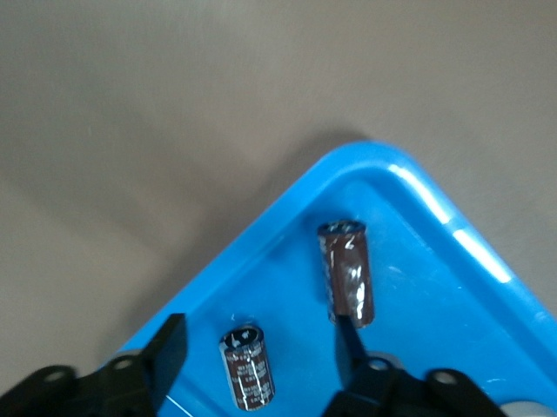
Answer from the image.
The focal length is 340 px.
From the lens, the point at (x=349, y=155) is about 17.1 centimeters away.
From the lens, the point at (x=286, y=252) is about 21.7 centimeters away.
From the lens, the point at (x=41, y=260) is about 23.2 centimeters away.
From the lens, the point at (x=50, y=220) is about 22.5 centimeters away.
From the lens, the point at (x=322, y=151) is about 20.5 centimeters away.
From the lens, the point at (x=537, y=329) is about 18.9 centimeters away.
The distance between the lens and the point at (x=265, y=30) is 19.0 centimeters.
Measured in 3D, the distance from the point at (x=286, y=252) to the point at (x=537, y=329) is 15.0 centimeters.
